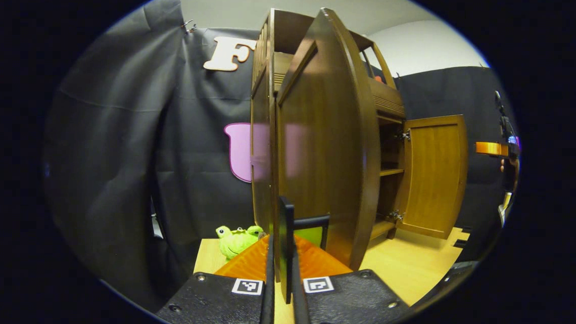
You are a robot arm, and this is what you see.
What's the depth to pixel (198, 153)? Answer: about 624 mm
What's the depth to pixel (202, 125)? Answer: about 625 mm
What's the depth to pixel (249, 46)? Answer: about 657 mm
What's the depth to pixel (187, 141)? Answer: about 598 mm
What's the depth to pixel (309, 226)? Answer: about 127 mm
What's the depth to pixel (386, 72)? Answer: about 543 mm
